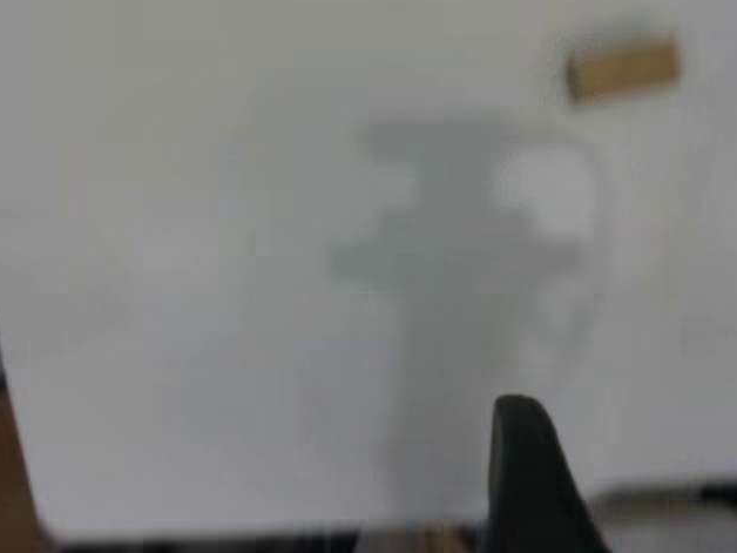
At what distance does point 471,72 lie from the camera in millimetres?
484

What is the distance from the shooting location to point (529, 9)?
0.47 m

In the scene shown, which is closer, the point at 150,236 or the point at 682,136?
the point at 682,136

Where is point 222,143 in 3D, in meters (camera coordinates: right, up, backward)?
(-0.105, 0.096, -0.522)

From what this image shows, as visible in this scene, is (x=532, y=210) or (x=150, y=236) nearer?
(x=532, y=210)

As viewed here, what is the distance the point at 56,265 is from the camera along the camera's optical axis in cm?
56.0

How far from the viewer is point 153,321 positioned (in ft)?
1.81

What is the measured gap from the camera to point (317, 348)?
53.1 cm

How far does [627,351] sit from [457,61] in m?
0.23

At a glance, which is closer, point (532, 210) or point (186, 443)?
point (532, 210)

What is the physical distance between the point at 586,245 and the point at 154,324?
322mm

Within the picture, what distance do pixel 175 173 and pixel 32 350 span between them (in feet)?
0.61

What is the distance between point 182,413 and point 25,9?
12.67 inches

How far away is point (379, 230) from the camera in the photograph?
509 mm

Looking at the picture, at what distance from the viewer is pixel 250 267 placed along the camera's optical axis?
1.743ft

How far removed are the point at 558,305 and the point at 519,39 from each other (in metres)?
0.18

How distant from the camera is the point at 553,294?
1.618 ft

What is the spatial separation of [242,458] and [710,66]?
42.6 cm

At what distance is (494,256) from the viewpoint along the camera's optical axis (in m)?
0.50

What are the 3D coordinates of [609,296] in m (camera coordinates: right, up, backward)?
(0.163, -0.014, -0.486)

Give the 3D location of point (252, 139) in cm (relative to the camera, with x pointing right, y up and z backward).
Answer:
(-8.3, 9.8, -51.8)
